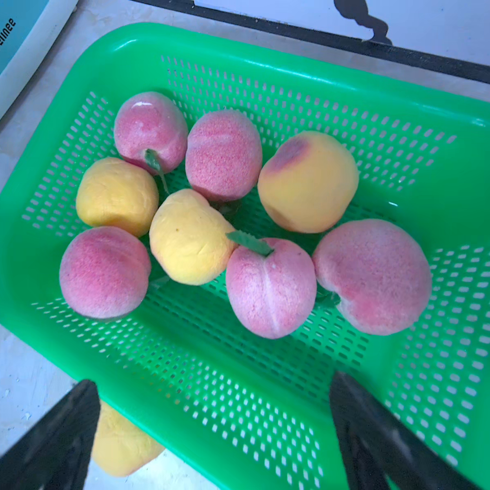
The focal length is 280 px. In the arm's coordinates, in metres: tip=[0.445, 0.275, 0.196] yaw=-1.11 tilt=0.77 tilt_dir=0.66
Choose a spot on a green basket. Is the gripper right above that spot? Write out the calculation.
Green basket: at (466, 176)
Going straight down, the gripper lands at: (250, 351)
Gap right in the picture ≈ 0.166 m
Gap up in the picture ≈ 0.121 m
Picture right, in the arm's axes = (cos(yaw), sin(yaw)) = (cos(-1.11), sin(-1.11)) = (0.445, -0.896)
Picture up, in the arm's axes = (-sin(yaw), cos(yaw)) = (0.896, 0.445)
Move = gap right · picture right + gap up · picture up = 0.166 · (0.445, -0.896) + 0.121 · (0.896, 0.445) = (0.182, -0.095) m
Goal = tip + move = (0.445, 0.275) + (0.182, -0.095) = (0.627, 0.180) m
Distance to move = √(0.182² + (-0.095)²) = 0.205 m
Lined up (within 0.02 m)? 0.205 ≥ 0.02, so no
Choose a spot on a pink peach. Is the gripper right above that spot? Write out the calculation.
Pink peach: at (106, 264)
Going straight down, the gripper lands at: (250, 351)
Gap right in the picture ≈ -0.103 m
Gap up in the picture ≈ 0.063 m
Picture right, in the arm's axes = (cos(yaw), sin(yaw)) = (cos(-1.11), sin(-1.11)) = (0.445, -0.896)
Picture up, in the arm's axes = (-sin(yaw), cos(yaw)) = (0.896, 0.445)
Move = gap right · picture right + gap up · picture up = -0.103 · (0.445, -0.896) + 0.063 · (0.896, 0.445) = (0.011, 0.120) m
Goal = tip + move = (0.445, 0.275) + (0.011, 0.120) = (0.456, 0.395) m
Distance to move = √(0.011² + 0.120²) = 0.121 m
Lined up (within 0.02 m)? 0.121 ≥ 0.02, so no
